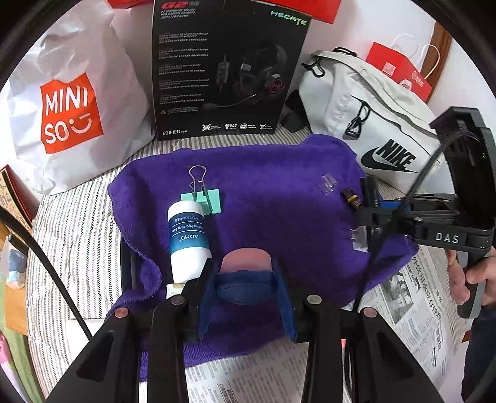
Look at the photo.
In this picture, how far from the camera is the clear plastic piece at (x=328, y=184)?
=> Relative to the camera, the clear plastic piece at (x=328, y=184) sits at a depth of 0.240 metres.
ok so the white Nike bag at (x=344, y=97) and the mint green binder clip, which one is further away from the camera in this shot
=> Of the white Nike bag at (x=344, y=97) and the mint green binder clip, the one farther from the camera is the white Nike bag.
